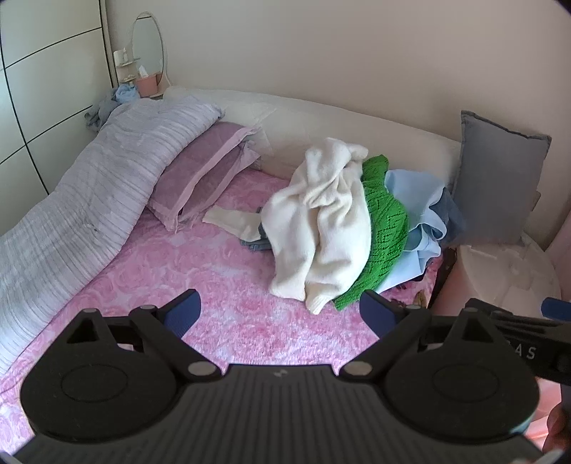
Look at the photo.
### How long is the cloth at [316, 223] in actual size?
approximately 0.402 meters

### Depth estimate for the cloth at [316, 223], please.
approximately 0.597 meters

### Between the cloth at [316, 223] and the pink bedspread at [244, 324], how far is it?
approximately 0.294 meters

